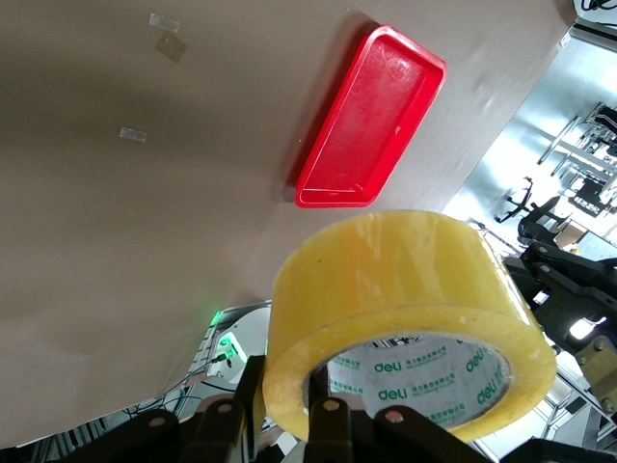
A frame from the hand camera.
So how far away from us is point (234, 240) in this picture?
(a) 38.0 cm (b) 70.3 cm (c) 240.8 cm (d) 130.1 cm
b
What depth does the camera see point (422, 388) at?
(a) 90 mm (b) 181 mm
b
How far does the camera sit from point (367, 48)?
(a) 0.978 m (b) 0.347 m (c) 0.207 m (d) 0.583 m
d
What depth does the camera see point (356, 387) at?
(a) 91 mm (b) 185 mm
b
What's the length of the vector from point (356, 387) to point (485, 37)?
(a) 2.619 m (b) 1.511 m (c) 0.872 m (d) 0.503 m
c
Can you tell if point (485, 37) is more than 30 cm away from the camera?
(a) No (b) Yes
b
